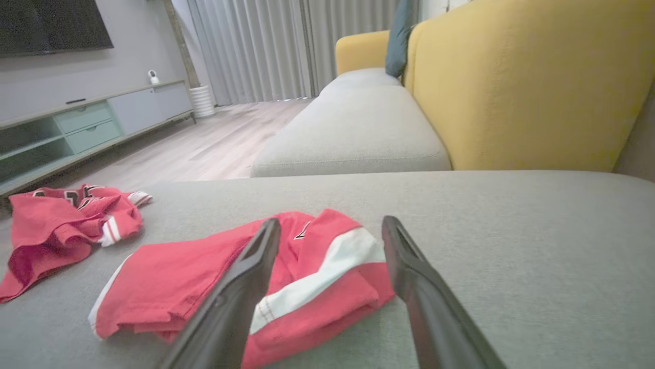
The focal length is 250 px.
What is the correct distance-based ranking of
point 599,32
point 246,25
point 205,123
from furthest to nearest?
point 246,25 → point 205,123 → point 599,32

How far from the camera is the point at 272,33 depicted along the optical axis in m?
3.348

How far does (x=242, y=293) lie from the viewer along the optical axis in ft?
0.241

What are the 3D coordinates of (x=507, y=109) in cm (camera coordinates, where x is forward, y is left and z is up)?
(48.5, -35.4, 18.7)

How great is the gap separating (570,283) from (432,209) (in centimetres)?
15.9

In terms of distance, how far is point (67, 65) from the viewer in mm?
1960

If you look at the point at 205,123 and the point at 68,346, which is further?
the point at 205,123

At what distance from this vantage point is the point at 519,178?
0.408m

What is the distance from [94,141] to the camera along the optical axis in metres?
1.895

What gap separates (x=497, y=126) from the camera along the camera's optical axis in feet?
1.671

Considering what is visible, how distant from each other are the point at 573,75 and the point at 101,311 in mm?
762

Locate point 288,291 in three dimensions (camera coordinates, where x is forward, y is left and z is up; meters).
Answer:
(0.175, 0.027, -0.060)

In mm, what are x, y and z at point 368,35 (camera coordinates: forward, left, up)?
(2500, -413, 1709)

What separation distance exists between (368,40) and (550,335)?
2.856m

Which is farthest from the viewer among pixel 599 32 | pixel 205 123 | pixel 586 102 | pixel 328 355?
pixel 205 123

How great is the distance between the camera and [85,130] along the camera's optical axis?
6.016 ft

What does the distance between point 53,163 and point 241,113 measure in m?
1.954

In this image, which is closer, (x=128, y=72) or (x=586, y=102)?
(x=586, y=102)

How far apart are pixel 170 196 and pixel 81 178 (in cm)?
210.1

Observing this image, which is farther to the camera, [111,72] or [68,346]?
[111,72]

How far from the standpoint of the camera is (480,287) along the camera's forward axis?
0.233 meters

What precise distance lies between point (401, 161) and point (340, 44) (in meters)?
2.490

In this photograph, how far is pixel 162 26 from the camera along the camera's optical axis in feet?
9.449
